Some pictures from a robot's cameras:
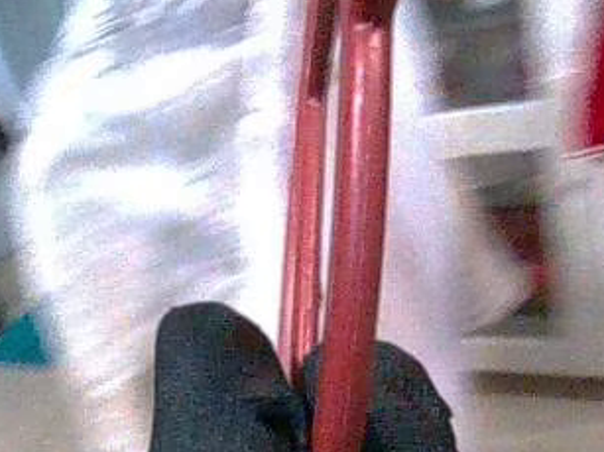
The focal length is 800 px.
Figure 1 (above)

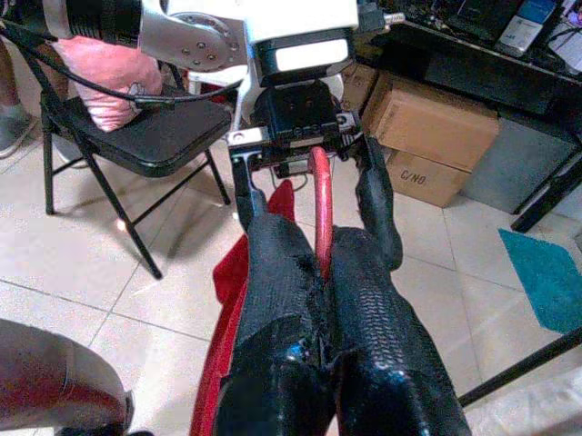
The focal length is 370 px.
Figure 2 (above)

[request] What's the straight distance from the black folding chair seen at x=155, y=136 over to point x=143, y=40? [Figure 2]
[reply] approx 727mm
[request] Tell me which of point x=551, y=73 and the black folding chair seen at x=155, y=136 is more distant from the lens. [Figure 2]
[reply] point x=551, y=73
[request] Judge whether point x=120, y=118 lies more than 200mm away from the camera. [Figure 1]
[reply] Yes
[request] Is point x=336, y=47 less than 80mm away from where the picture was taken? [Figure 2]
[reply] No
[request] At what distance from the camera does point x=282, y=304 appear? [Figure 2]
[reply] Somewhere near 62mm.
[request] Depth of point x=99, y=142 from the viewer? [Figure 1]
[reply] 496mm.
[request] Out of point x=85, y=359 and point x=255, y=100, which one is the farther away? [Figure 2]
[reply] Point x=85, y=359, it's more distant.
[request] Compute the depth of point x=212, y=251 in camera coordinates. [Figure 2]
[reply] It's 1190mm away.
